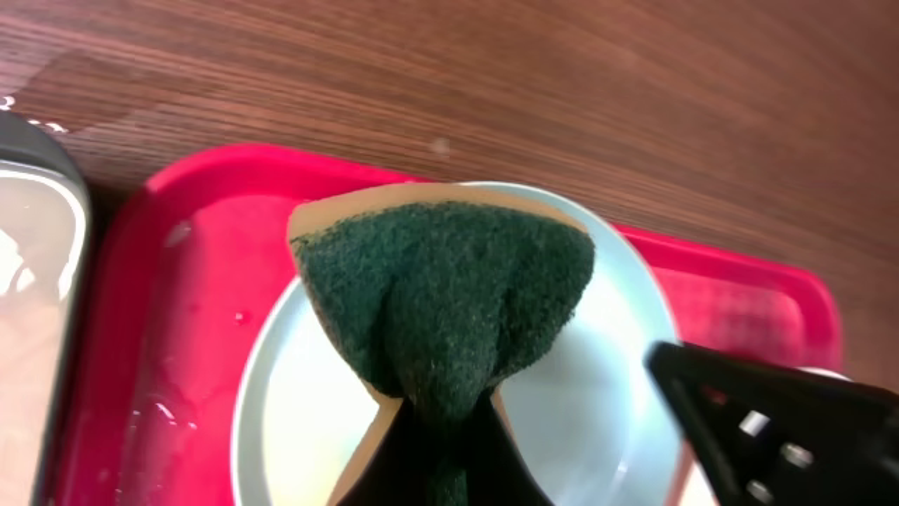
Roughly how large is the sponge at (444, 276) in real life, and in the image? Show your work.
Real span ~ 4.6 cm
Edges: (357, 193), (533, 361)
Apparent span = sqrt((533 - 357)**2 + (361 - 193)**2) = 243 px
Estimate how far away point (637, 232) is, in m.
0.226
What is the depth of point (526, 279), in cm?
8.2
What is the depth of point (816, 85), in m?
0.320
